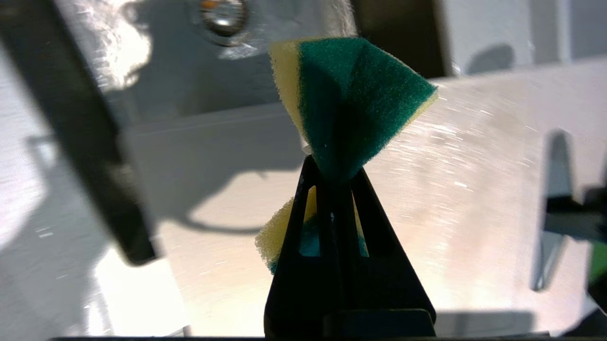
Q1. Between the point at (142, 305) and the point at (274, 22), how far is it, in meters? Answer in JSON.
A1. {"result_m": 0.526}

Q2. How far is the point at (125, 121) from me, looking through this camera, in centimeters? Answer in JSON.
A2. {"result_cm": 52.3}

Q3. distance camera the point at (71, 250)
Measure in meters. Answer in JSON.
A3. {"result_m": 0.330}

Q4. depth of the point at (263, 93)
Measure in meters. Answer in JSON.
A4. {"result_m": 0.609}

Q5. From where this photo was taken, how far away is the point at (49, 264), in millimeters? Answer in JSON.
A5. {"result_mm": 327}

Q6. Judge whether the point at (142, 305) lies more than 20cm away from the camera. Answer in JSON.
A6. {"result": true}

